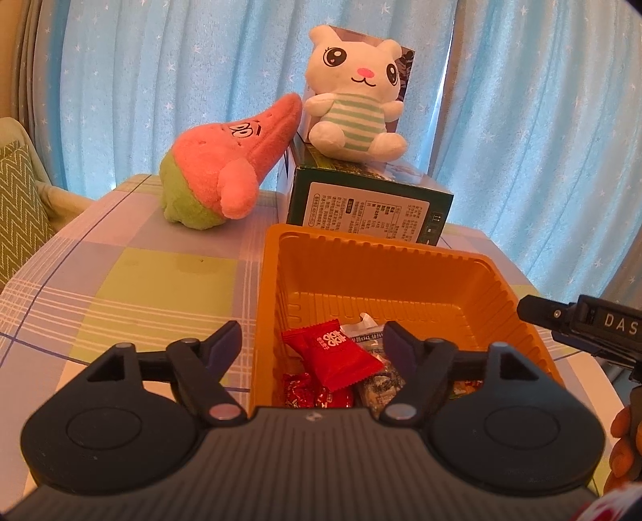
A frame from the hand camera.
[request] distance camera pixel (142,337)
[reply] About 23.2 cm from the camera.
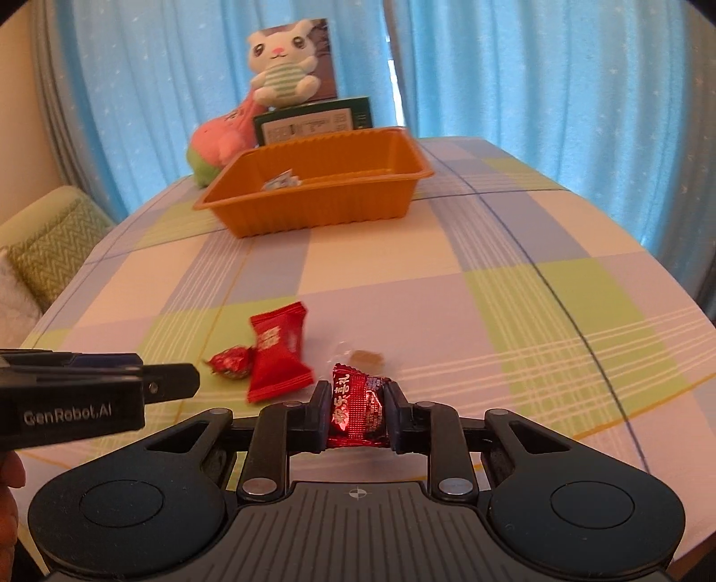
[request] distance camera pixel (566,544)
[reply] About 3.6 cm from the camera.
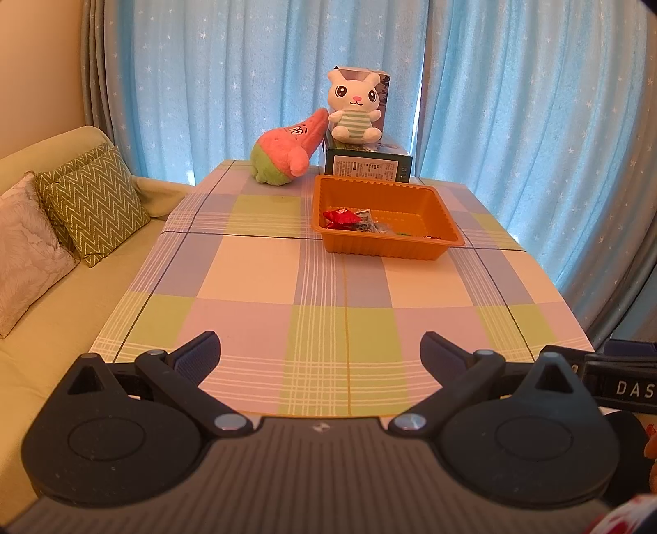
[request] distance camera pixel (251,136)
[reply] About 105.7 cm from the camera.
